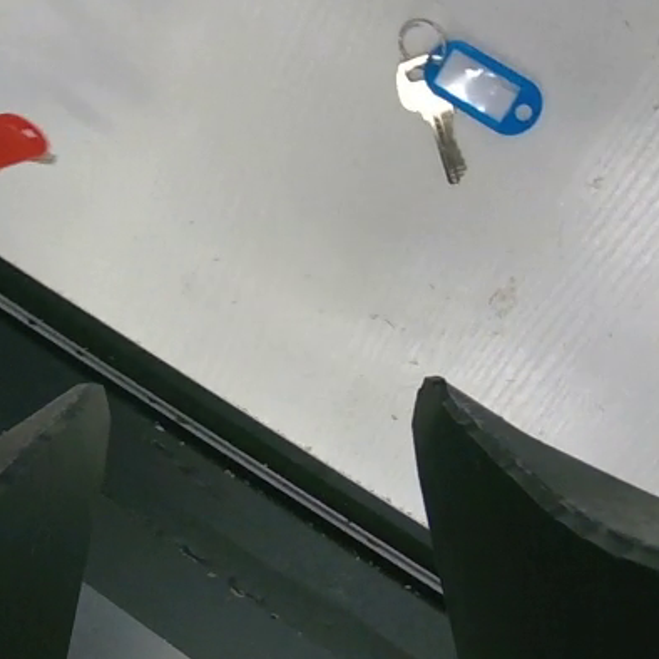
<question>From the camera's view, is the claim 'the black strip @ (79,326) is not left of the blue-tagged key @ (484,87)' mistaken?
(A) no (B) yes</question>
<answer>B</answer>
<question>Would nudging the blue-tagged key @ (484,87) leftward in the camera's view give it more room from the black strip?
(A) yes (B) no</question>
<answer>B</answer>
